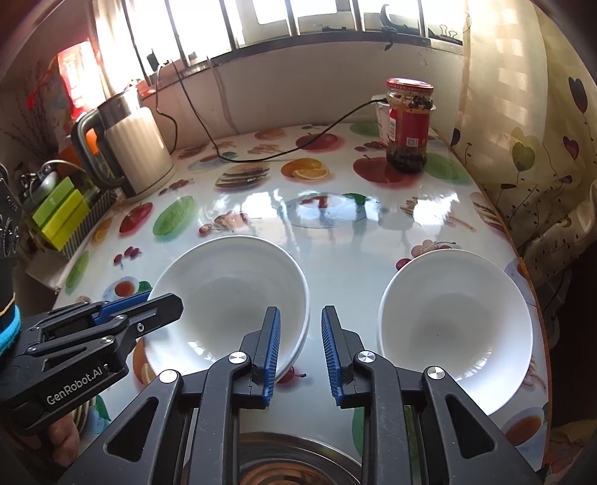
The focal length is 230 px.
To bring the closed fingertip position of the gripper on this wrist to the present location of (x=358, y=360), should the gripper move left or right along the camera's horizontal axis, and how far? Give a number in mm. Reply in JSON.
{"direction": "right", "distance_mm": 21}

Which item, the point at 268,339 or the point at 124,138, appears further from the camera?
the point at 124,138

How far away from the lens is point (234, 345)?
0.15 meters

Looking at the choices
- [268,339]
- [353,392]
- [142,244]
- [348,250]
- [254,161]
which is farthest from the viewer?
[254,161]

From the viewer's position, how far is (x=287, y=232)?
0.839 ft

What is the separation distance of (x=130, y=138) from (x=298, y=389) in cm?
48.4

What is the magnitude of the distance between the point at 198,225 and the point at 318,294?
19.7 centimetres

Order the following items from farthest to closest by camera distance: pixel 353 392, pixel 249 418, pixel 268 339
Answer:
pixel 249 418 → pixel 268 339 → pixel 353 392

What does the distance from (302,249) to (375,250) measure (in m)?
0.07

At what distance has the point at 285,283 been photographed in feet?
0.46

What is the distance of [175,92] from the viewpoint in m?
0.43

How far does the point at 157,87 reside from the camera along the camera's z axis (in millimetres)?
407

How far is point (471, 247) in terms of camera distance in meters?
0.20

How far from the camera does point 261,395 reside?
6.2 centimetres

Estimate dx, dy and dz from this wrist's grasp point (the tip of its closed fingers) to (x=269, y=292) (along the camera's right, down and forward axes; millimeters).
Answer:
(-20, -11, 18)

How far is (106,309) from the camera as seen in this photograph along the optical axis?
0.11 meters

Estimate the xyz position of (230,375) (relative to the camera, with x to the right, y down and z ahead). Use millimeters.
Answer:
(-23, 41, 66)

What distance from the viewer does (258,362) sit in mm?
74

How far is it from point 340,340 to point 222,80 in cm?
58.4

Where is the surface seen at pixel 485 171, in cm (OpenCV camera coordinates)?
(35.9, -15.6, 30.7)

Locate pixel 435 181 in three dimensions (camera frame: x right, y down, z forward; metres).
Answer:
(0.198, -0.103, 0.276)

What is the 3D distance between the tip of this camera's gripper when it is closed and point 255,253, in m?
0.05

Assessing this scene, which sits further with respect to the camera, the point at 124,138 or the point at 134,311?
the point at 124,138

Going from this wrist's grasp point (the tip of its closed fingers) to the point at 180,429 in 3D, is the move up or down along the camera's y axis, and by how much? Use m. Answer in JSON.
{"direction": "down", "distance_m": 0.018}

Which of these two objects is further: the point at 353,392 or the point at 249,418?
the point at 249,418

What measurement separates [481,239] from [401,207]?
106 mm

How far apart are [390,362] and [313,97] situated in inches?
20.79
